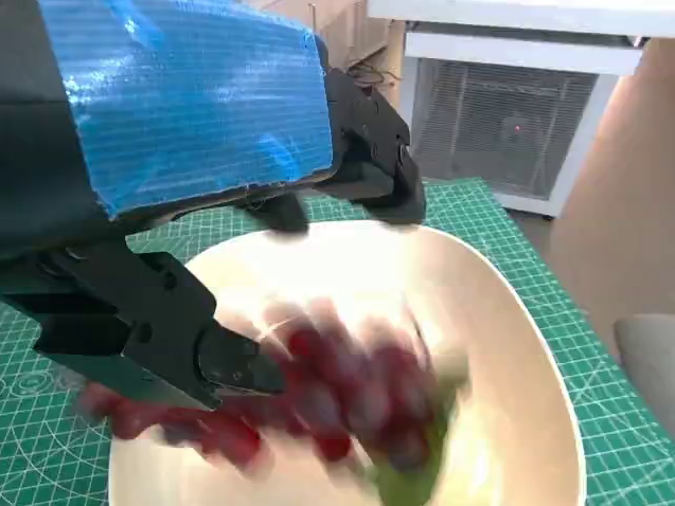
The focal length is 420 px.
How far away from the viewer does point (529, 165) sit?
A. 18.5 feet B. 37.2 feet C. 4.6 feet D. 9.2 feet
C.
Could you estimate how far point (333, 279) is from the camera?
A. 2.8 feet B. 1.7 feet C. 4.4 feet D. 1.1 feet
D.
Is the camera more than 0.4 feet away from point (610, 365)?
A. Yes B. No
A.
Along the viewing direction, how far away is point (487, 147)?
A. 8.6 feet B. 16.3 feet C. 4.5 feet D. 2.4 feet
C.
